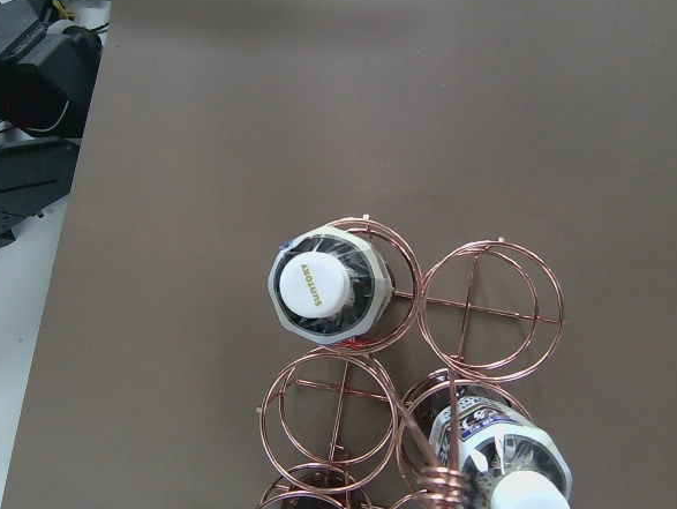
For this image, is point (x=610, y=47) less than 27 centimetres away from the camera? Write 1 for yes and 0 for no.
0
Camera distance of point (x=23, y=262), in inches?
approx. 23.5 inches
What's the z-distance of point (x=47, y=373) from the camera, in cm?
approx. 48.0 centimetres
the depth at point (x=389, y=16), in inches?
approx. 18.6 inches
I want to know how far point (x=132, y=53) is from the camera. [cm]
approx. 49.6 centimetres
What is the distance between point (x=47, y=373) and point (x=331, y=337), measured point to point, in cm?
approx. 33.4 centimetres
